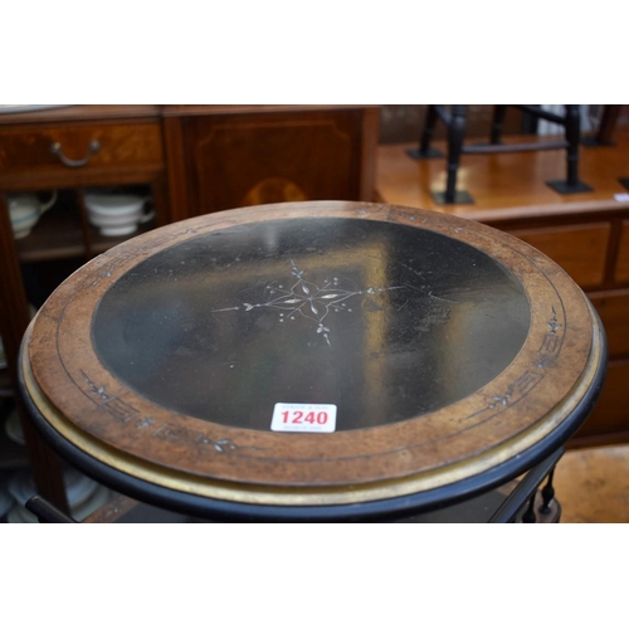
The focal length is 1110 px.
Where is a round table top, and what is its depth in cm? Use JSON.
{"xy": [313, 357], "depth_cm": 80.8}
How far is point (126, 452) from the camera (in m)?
0.731
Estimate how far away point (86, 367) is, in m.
0.795
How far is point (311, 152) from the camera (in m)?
1.172
